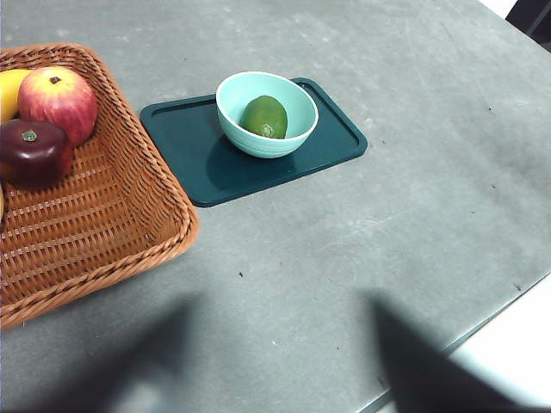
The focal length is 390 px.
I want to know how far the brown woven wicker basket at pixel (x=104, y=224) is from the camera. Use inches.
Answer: It's about 14.4 inches away.
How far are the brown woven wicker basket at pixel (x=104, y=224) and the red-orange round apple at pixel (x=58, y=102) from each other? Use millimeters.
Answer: Best guess: 119 millimeters.
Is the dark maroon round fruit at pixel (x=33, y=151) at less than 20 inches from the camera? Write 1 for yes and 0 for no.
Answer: 1
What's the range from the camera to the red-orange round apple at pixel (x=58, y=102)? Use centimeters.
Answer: 36.1 centimeters or so.
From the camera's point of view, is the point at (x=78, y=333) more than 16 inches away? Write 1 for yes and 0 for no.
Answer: 0
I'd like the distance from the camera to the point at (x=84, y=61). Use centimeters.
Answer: 42.4 centimeters, roughly.
